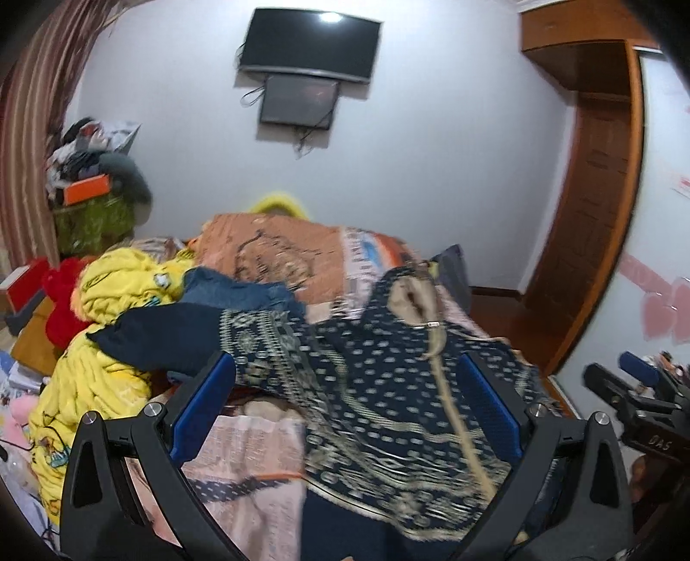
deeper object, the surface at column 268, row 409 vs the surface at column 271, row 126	surface at column 271, row 126
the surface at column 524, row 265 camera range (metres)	1.98
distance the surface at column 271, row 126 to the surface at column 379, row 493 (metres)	1.57
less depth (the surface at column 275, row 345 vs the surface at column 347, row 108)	surface at column 275, row 345
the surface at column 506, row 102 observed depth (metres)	1.30
